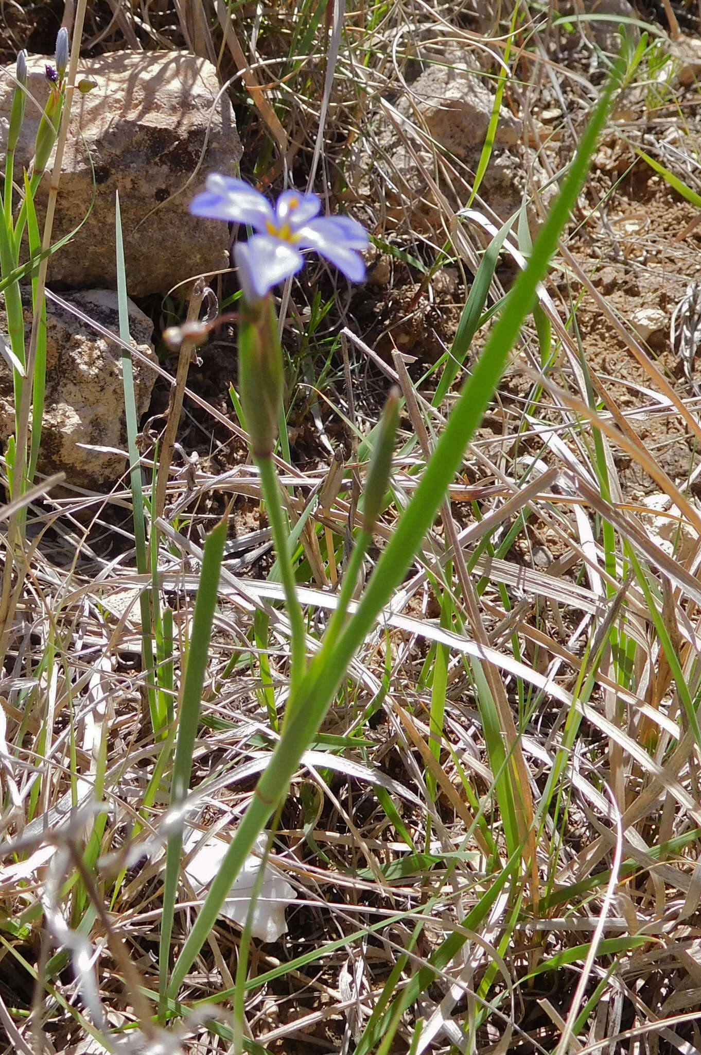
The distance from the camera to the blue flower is 5 in.
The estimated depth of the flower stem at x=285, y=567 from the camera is 5 in.
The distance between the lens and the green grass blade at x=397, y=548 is 5 in.
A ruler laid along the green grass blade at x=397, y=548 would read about 4 in.
